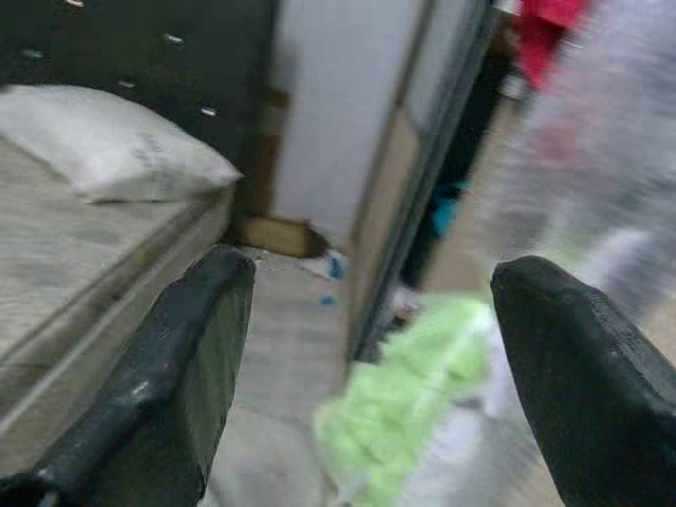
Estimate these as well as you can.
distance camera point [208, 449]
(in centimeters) 7.5 centimeters
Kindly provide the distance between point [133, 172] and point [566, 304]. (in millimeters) 1001 millimeters
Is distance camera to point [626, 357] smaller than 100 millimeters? yes
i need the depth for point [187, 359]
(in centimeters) 6.1 centimeters
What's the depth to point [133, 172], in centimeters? 93.3 centimeters
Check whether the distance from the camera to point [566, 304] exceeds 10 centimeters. no
